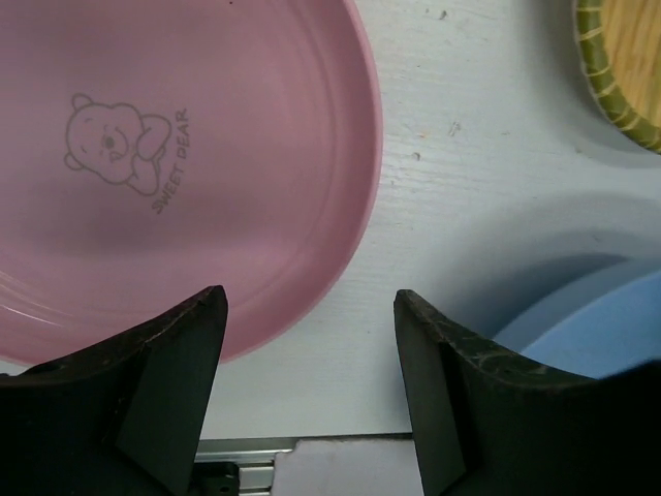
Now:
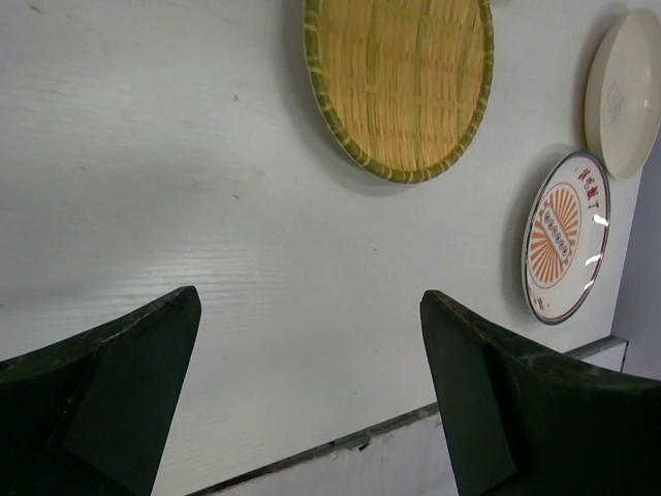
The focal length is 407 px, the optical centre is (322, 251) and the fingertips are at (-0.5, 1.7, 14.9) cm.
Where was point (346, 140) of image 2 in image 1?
[607, 89]
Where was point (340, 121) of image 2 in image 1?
[606, 59]
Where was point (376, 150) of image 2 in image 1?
[654, 103]
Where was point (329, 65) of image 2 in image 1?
out of view
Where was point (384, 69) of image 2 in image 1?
out of view
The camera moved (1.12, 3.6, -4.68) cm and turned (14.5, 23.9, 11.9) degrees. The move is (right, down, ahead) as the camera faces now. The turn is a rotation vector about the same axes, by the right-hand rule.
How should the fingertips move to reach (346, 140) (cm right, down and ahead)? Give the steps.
Match in image 1: (607, 89)
Lens distortion: small
Without the rotation = (607, 89) rotated by (-14.5, -23.9, -11.9) degrees = (372, 188)
Disparity in y = 188 - 140 = 48 px
Pixels from centre = 188 - 251 = -63 px
Depth = (focal length · move down - pixels from centre · move ahead) / disparity = (407 · 3.6 - (-63) · (-4.68)) / 48 = (1465.2 - 294.84) / 48 = 1170.36 / 48 = 24.4 cm
Right of the camera = (x - centre x) · depth / focal length = (346 - 322) · 24.4 / 407 = 1.4 cm
Down from the camera = (y - centre y) · depth / focal length = (140 - 251) · 24.4 / 407 = -6.7 cm
Offset = (right, down, depth) - fingertips = (1.4, -6.7, 24.4) - (-0.5, 1.7, 14.9) = (1.9, -8.4, 9.5) cm
Is that point where the fingertips would close? no
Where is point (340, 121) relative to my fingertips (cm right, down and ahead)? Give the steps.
Match in image 1: (606, 59)
Lens distortion: small
Without the rotation = (606, 59) rotated by (-14.5, -23.9, -11.9) degrees = (365, 166)
Disparity in y = 166 - 121 = 45 px
Pixels from centre = 166 - 251 = -85 px
Depth = (focal length · move down - pixels from centre · move ahead) / disparity = (407 · 3.6 - (-85) · (-4.68)) / 45 = (1465.2 - 397.8) / 45 = 1067.4 / 45 = 23.7 cm
Right of the camera = (x - centre x) · depth / focal length = (340 - 322) · 23.7 / 407 = 1.0 cm
Down from the camera = (y - centre y) · depth / focal length = (121 - 251) · 23.7 / 407 = -7.6 cm
Offset = (right, down, depth) - fingertips = (1.0, -7.6, 23.7) - (-0.5, 1.7, 14.9) = (1.5, -9.3, 8.8) cm
Is that point where the fingertips would close? no
